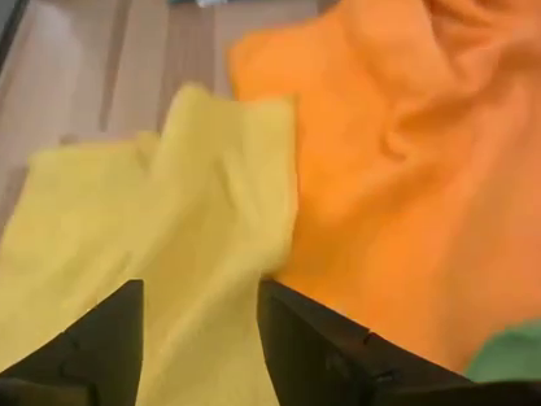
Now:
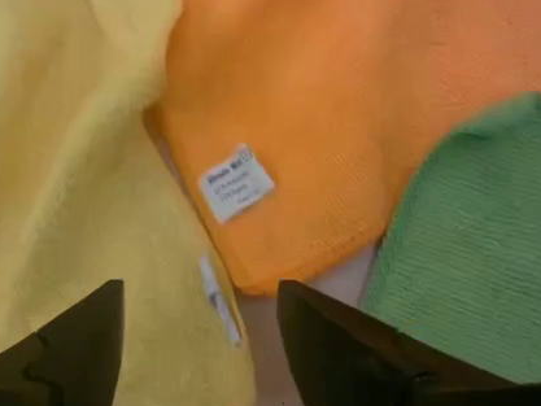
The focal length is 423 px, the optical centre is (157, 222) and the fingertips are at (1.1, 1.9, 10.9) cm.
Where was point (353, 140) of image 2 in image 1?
[422, 318]
